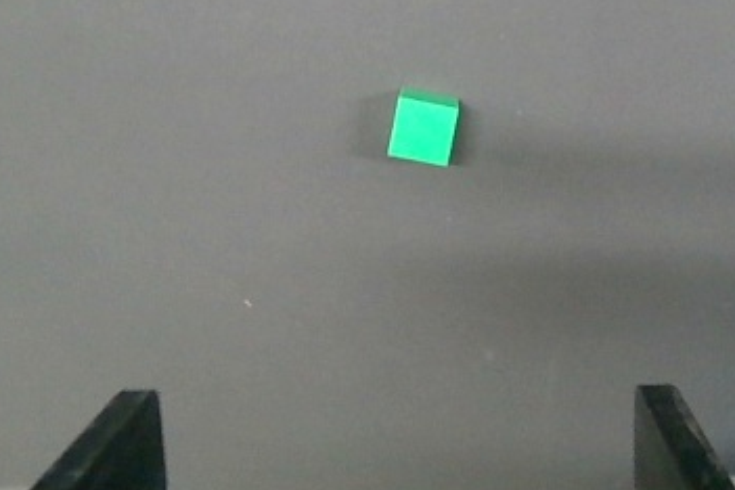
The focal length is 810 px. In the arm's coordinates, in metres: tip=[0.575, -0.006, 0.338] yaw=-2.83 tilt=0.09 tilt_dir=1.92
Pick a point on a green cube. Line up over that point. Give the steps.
Green cube: at (426, 116)
Where the gripper would land: (432, 148)
Error right in the image ≈ -0.003 m
Error up in the image ≈ 0.019 m
Image right, in the arm's axes = (cos(yaw), sin(yaw)) = (cos(-2.83), sin(-2.83)) = (-0.952, -0.307)
Image up, in the arm's axes = (-sin(yaw), cos(yaw)) = (0.307, -0.952)
Move = error right × image right + error up × image up = -0.003 × (-0.952, -0.307) + 0.019 × (0.307, -0.952) = (0.009, -0.017) m
Target = tip + move = (0.575, -0.006) + (0.009, -0.017) = (0.584, -0.023) m
Distance to move = √(0.009² + (-0.017)²) = 0.019 m
Lined up before moving (within 0.02 m)? 0.019 < 0.02, so yes
